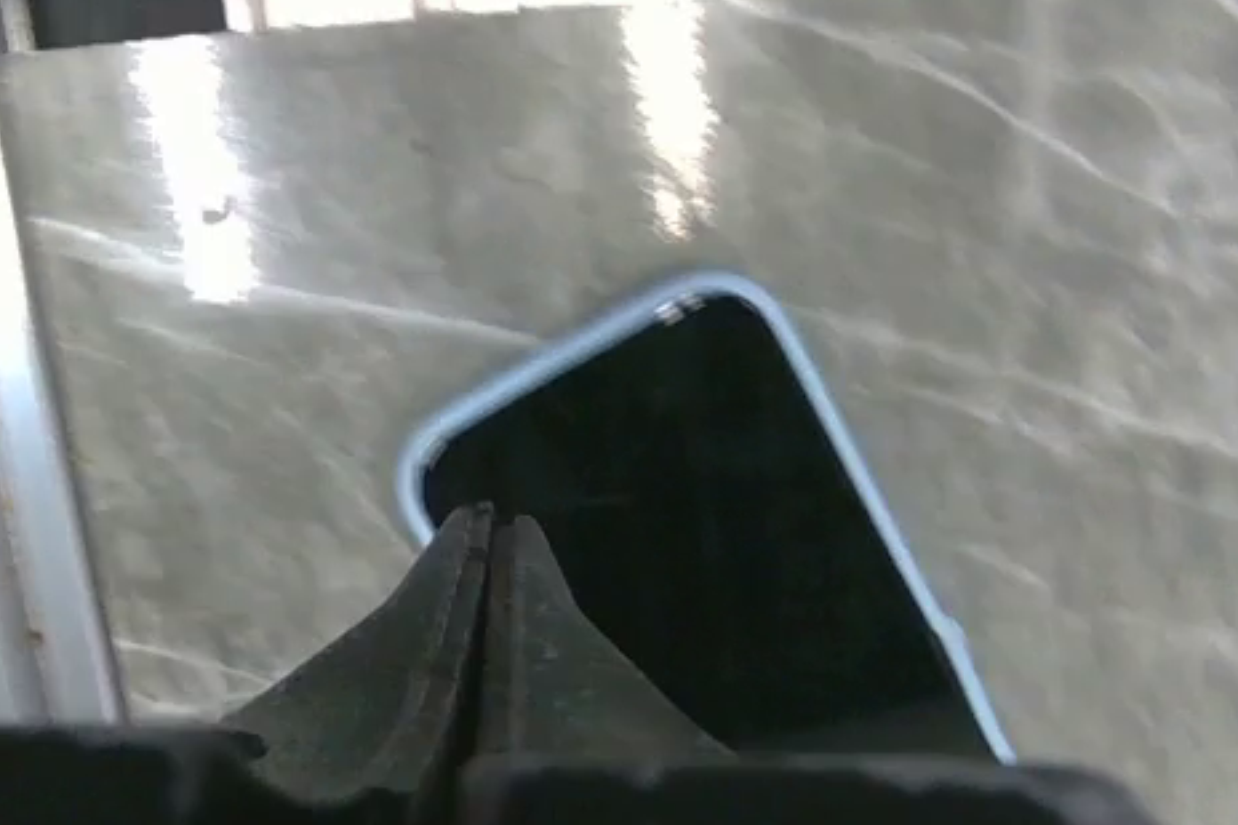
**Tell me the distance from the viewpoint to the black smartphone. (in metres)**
0.206 meters

